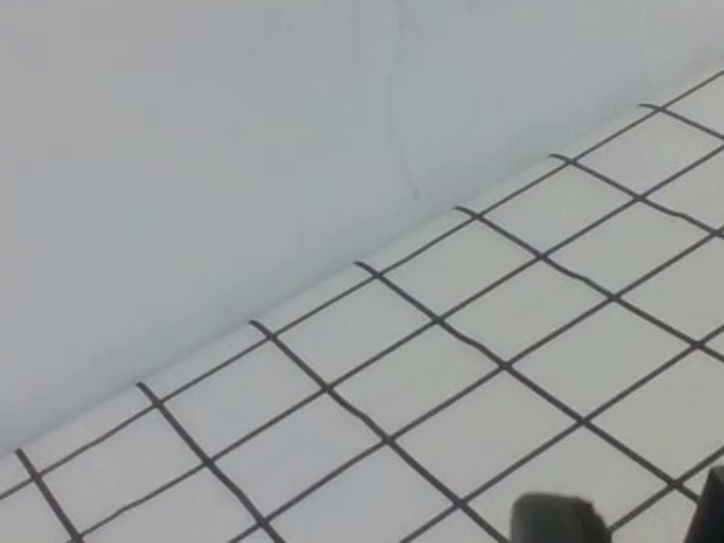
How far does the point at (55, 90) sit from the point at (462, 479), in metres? 0.184
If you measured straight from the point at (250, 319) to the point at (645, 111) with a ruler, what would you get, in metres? 0.198
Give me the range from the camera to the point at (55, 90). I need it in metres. 0.418
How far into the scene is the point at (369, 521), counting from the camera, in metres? 0.389
